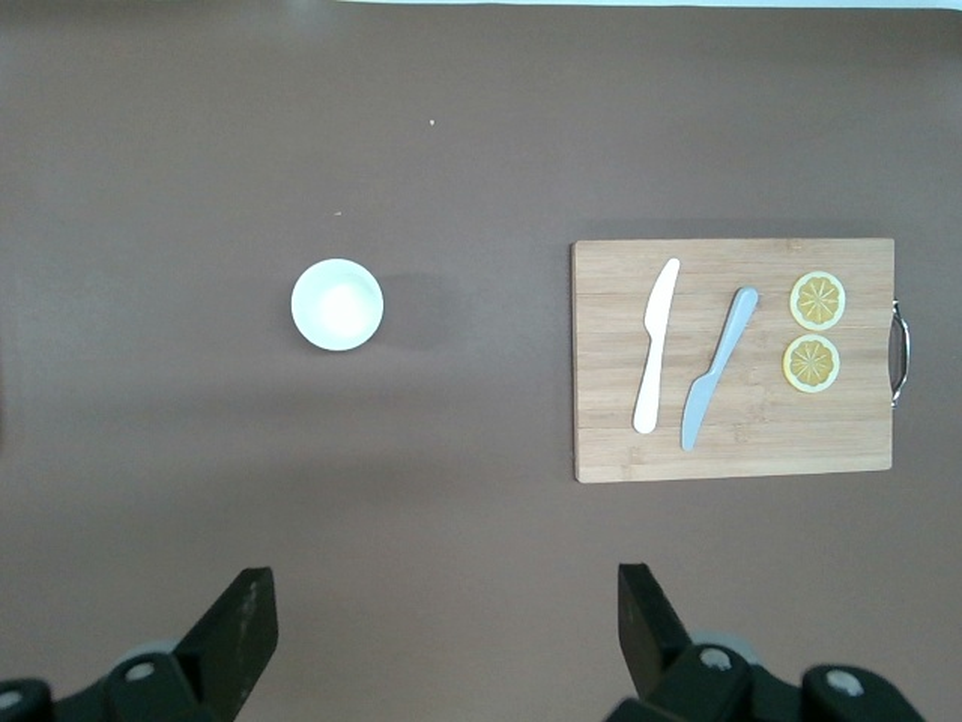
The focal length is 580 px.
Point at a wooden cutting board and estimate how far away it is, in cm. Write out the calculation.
Pixel: (762, 429)
Edges: (574, 361), (887, 361)
Size in pixels = 887 − 574 = 313 px
Actual size ≈ 32.5 cm
Depth = focal length × actual size / size in pixels = 580 × 32.5 / 313 = 60.2 cm
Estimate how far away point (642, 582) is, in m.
0.133
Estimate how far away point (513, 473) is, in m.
0.582
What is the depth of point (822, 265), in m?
0.581
